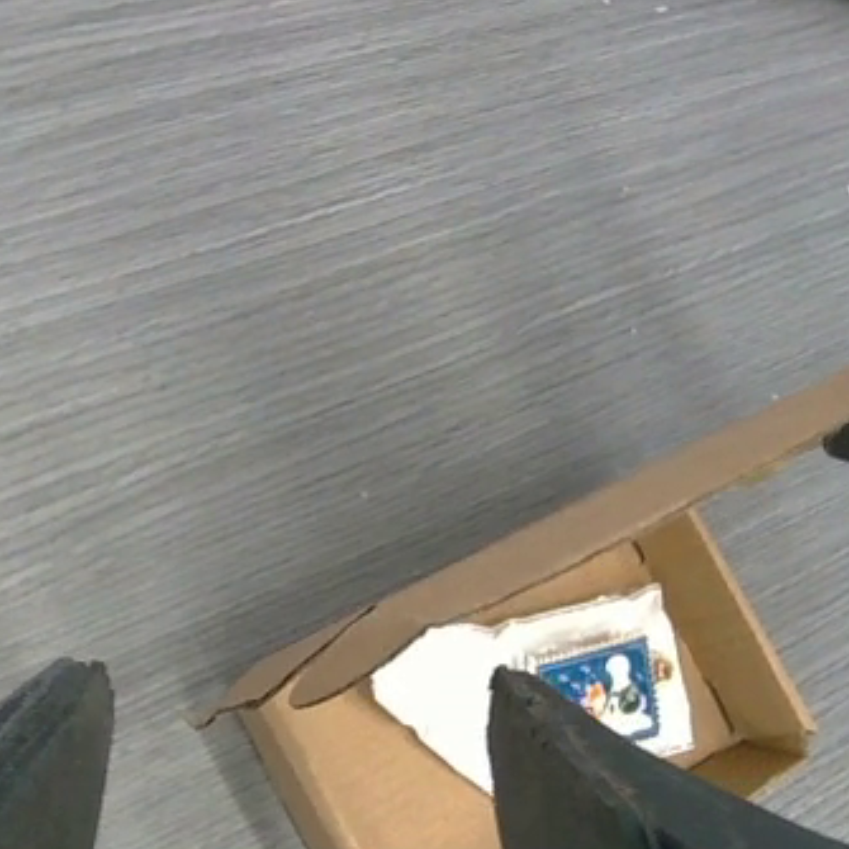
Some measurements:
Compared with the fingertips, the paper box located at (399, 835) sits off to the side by 0.9in right.
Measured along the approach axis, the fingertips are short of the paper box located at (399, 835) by 1.1in.
